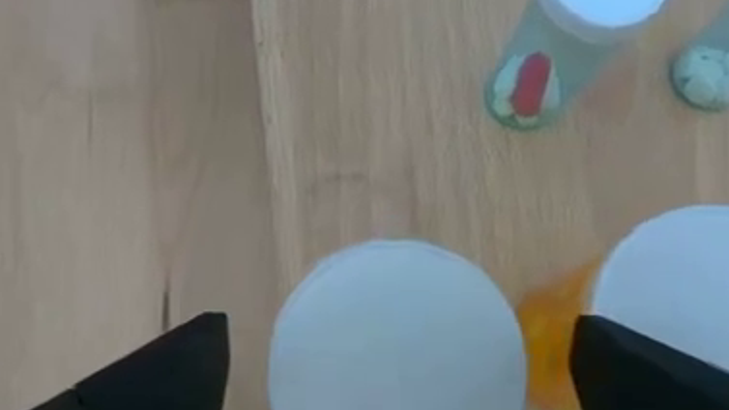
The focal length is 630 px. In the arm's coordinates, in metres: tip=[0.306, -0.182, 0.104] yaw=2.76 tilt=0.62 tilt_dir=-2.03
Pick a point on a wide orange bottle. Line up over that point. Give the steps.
Wide orange bottle: pixel (395, 370)
Going straight down, the gripper lands at: (399, 353)
Offset right in the image ≈ -0.001 m
Offset up in the image ≈ -0.003 m
Image right, in the arm's axes = (cos(yaw), sin(yaw)) = (cos(2.76), sin(2.76)) = (-0.928, 0.372)
Image up, in the arm's axes = (-sin(yaw), cos(yaw)) = (-0.372, -0.928)
Move = offset right · image right + offset up · image up = -0.001 · (-0.928, 0.372) + (-0.003) · (-0.372, -0.928) = (0.002, 0.002) m
New position = tip + move = (0.306, -0.182) + (0.002, 0.002) = (0.308, -0.180) m
Distance to move = √(0.002² + 0.002²) = 0.003 m
Lined up to begin with (within 0.02 m)? 0.003 < 0.02, so yes
